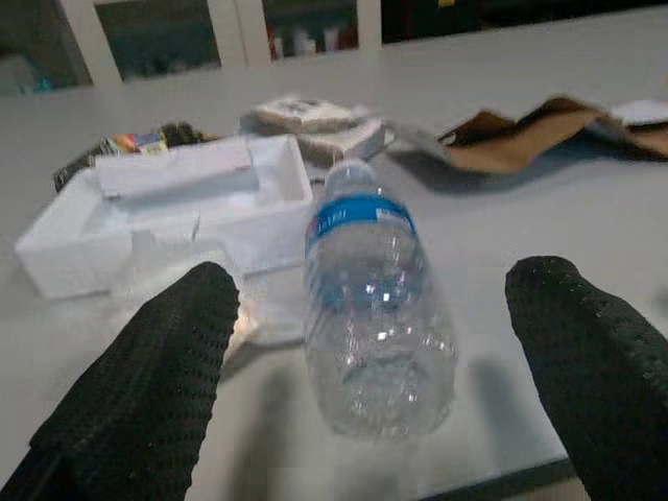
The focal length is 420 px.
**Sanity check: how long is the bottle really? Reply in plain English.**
About 107 millimetres, I think.

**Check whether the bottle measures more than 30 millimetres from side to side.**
yes

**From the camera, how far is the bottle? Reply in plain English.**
Depth: 134 millimetres.

